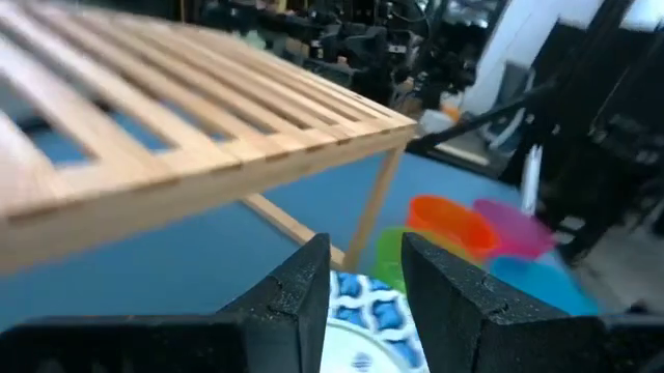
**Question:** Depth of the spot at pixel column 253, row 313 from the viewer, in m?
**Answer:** It's roughly 0.06m from the lens.

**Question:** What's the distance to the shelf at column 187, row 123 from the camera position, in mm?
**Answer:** Depth: 151mm.

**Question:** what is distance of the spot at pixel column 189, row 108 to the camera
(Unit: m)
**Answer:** Roughly 0.17m.

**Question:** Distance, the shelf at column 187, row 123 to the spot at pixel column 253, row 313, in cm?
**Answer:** The distance is about 12cm.

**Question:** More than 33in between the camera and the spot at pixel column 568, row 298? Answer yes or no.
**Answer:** No.

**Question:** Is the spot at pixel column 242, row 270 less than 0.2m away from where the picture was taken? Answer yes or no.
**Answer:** No.

